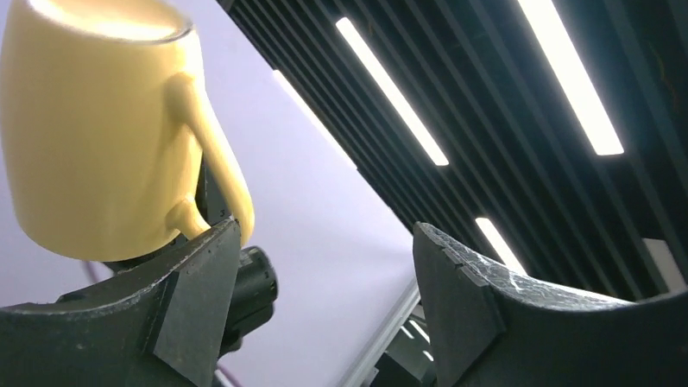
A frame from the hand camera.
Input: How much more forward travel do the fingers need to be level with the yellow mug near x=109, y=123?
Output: 0.6in
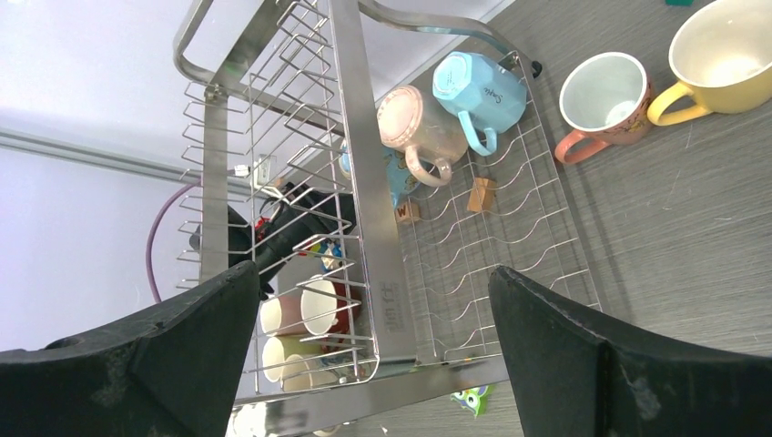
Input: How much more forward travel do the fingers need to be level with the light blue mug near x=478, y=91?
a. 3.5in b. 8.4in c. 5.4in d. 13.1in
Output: d
